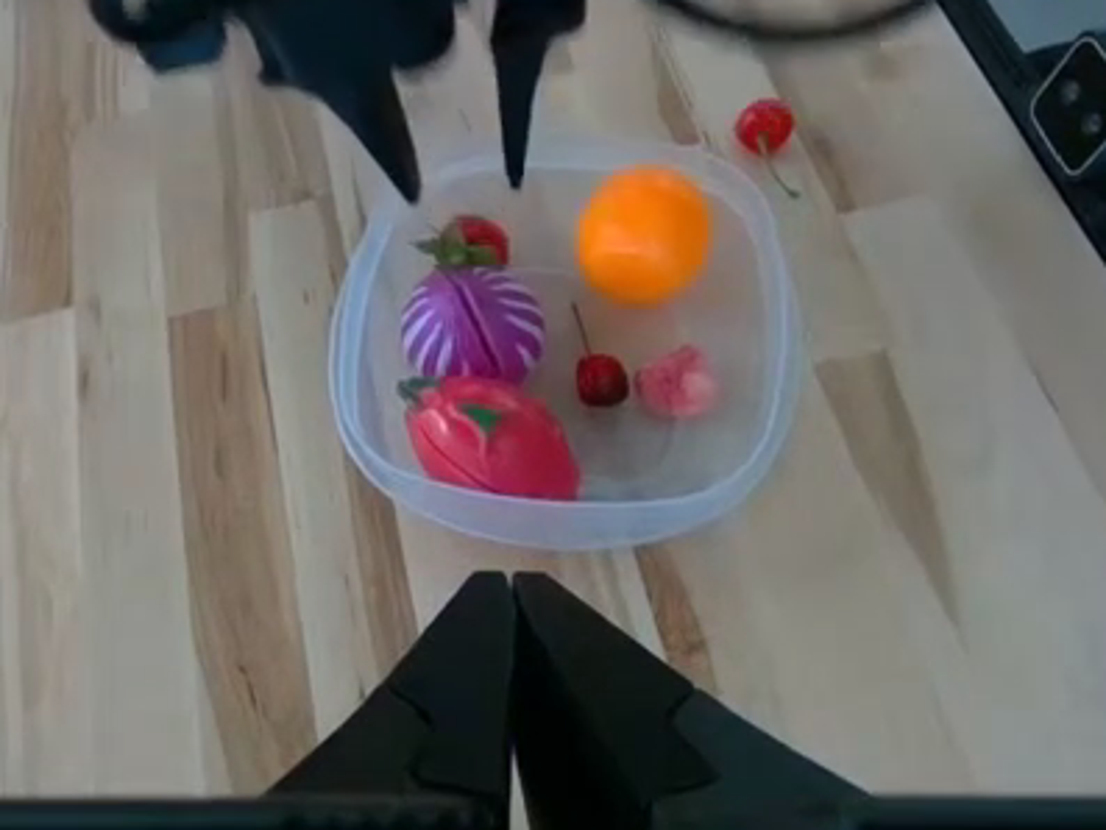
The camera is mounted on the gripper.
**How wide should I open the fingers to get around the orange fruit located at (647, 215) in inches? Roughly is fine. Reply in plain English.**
Measured across, the orange fruit located at (647, 215) comes to 2 inches.

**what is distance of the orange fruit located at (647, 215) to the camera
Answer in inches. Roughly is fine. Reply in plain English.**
The z-distance from the camera to the orange fruit located at (647, 215) is 14 inches.

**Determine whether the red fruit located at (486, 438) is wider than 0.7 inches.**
Yes

